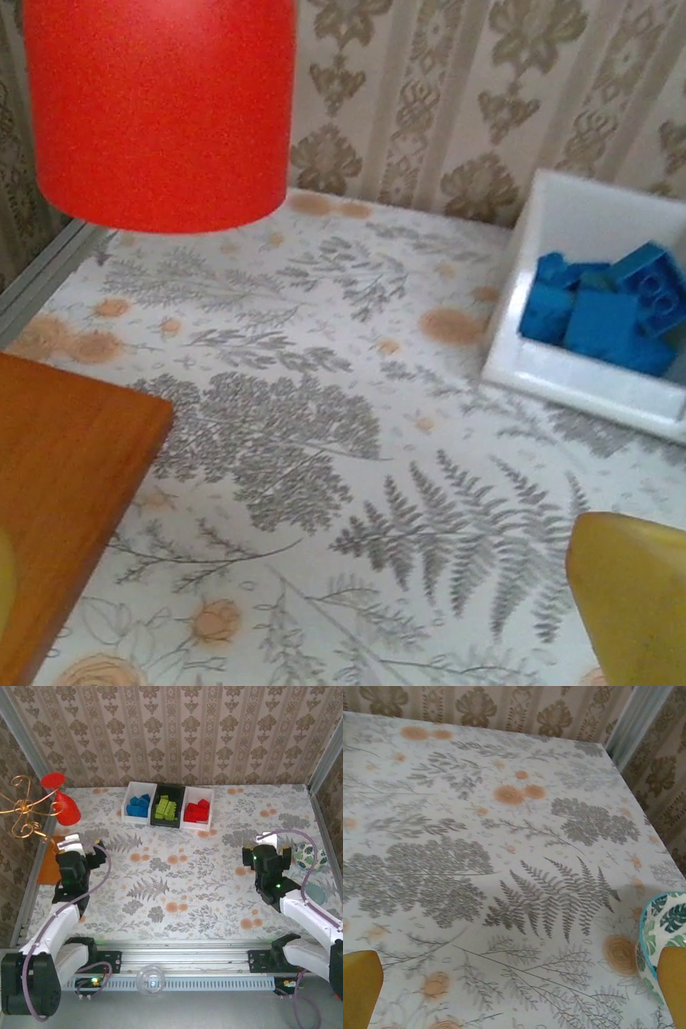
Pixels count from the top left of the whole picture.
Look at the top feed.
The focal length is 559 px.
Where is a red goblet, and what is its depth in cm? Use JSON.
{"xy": [161, 108], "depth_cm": 14.9}
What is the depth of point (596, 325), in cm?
32.1
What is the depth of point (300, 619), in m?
0.24
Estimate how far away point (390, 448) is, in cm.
31.6
